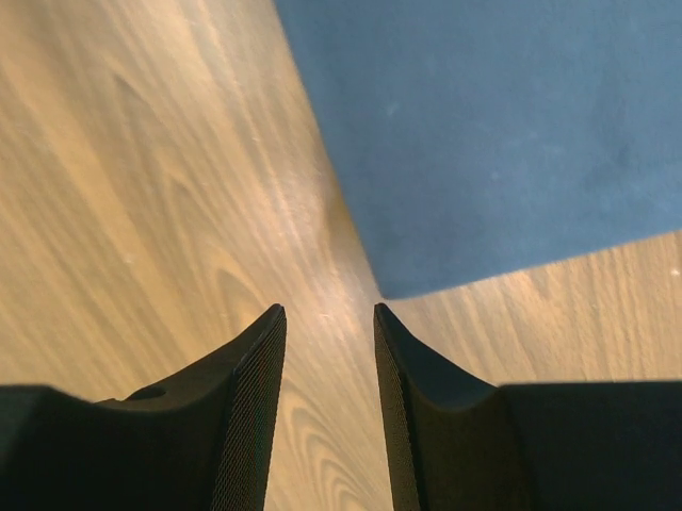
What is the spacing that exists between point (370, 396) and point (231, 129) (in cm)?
14.7

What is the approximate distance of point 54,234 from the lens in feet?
0.65

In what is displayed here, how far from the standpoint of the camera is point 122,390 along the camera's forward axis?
0.764ft

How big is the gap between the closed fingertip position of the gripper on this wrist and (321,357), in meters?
0.07

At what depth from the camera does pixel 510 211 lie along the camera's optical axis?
0.17 meters

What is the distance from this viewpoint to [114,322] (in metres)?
0.21

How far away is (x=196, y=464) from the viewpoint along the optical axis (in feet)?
0.20

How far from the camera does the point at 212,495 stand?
71 millimetres

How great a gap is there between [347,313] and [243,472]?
0.384ft

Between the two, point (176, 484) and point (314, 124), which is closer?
point (176, 484)

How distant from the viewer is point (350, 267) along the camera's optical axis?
19.2 cm

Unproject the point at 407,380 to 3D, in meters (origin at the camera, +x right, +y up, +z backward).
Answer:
(0.012, -0.024, -0.082)

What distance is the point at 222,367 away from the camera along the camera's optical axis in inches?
3.56

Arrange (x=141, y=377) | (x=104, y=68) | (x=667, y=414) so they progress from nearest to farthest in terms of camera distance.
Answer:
(x=667, y=414) → (x=104, y=68) → (x=141, y=377)

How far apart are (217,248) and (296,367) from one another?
0.07 metres

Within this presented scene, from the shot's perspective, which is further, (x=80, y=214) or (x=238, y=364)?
(x=80, y=214)

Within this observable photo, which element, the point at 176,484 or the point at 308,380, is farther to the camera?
the point at 308,380

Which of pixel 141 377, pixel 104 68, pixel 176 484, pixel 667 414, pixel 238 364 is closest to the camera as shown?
pixel 667 414

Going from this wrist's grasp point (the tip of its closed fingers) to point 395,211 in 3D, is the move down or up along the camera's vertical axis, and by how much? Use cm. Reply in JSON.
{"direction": "up", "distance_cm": 3.9}

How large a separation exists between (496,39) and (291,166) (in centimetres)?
9.0

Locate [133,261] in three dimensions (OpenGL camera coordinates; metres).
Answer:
(-0.100, -0.001, -0.200)

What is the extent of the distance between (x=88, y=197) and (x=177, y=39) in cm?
8.2

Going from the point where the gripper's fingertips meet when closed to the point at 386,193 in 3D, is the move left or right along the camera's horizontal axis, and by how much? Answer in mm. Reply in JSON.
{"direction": "right", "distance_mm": 23}

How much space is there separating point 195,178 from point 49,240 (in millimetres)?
83

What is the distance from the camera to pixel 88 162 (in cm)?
18.2

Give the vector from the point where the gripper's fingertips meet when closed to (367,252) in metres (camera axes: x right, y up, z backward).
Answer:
(0.016, 0.022, -0.039)

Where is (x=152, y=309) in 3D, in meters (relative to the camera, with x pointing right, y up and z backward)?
(-0.095, -0.025, -0.210)
